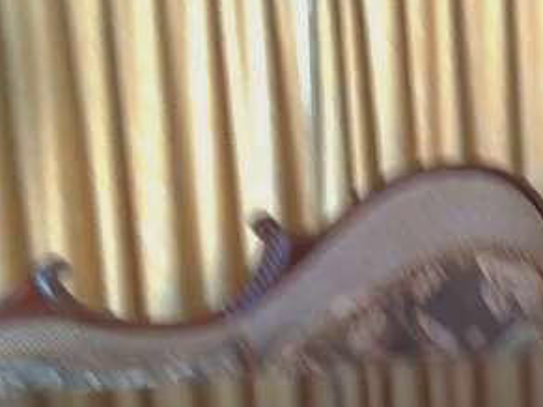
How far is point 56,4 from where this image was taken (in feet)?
8.409

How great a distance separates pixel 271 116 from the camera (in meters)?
2.492

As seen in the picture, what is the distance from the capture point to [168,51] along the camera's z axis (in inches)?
99.81

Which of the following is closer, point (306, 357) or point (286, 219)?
point (306, 357)

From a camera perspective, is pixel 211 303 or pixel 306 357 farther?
pixel 211 303

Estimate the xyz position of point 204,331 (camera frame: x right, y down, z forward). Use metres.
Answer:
(-0.170, 0.333, 1.918)

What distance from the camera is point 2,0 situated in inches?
101.30

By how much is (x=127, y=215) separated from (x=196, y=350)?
84.9 cm

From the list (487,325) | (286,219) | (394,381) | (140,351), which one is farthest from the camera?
(286,219)

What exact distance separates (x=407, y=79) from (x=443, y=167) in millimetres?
650

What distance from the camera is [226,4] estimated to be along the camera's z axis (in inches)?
99.32

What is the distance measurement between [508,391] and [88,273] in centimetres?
210.7

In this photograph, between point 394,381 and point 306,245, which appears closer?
point 394,381

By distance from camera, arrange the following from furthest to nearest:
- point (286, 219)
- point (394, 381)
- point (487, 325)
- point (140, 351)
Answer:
point (286, 219)
point (140, 351)
point (487, 325)
point (394, 381)

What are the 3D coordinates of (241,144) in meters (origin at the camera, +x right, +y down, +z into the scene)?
(-0.091, -0.193, 2.516)

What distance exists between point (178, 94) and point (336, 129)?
53.5 centimetres

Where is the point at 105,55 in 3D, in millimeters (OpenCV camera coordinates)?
(-529, -477, 2549)

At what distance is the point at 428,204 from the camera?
1.917 metres

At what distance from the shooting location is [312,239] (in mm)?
1992

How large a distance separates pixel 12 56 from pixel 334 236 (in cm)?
129.2

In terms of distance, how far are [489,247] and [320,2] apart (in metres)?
1.164

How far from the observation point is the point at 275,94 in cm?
250.2

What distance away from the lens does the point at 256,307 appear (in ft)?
6.439
